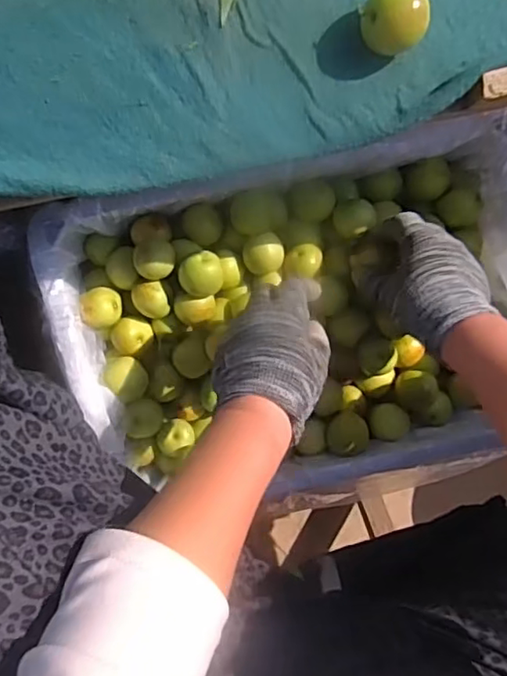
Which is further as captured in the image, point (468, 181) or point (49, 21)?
point (468, 181)

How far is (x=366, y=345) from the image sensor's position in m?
0.550

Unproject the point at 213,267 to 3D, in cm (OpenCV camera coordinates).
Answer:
(-3.5, -5.9, 51.7)

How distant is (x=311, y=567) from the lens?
51.4cm

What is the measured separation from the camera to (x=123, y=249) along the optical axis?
22.02 inches

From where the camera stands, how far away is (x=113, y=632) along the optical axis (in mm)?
269

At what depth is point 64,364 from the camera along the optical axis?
502 mm

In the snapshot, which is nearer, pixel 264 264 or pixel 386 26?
pixel 386 26

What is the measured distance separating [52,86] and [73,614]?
0.982ft

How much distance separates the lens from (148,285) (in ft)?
1.748

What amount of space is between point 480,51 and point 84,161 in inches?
9.70

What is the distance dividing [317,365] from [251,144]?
149 millimetres

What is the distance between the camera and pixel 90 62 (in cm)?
36.7

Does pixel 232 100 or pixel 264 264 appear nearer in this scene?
pixel 232 100

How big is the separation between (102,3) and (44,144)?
89 millimetres

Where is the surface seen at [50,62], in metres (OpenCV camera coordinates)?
(-0.123, -0.165, 0.365)

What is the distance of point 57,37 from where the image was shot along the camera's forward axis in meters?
0.364

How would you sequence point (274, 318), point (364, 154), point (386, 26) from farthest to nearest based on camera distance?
point (364, 154)
point (274, 318)
point (386, 26)

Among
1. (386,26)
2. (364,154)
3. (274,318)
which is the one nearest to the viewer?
(386,26)

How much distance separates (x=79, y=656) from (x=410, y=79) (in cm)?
36.2

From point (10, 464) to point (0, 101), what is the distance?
218 millimetres

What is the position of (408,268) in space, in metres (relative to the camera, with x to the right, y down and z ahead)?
(0.117, -0.052, 0.468)

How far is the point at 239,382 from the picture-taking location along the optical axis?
40.9 cm
